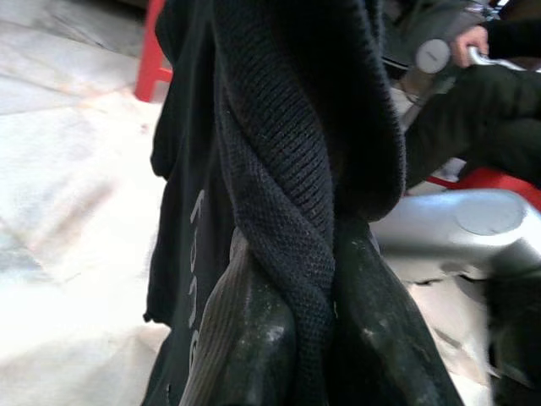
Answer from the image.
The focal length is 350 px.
Query: Is the surface at <128, 189> more remote from the camera than the surface at <23, 314>? Format: JSON
Result: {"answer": true}
Query: which is deeper the surface at <296, 84> or the surface at <36, 260>
Format: JSON
Result: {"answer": "surface at <36, 260>"}
Query: the surface at <39, 22> or the surface at <373, 123> nearer to camera
Format: JSON
Result: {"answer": "surface at <373, 123>"}
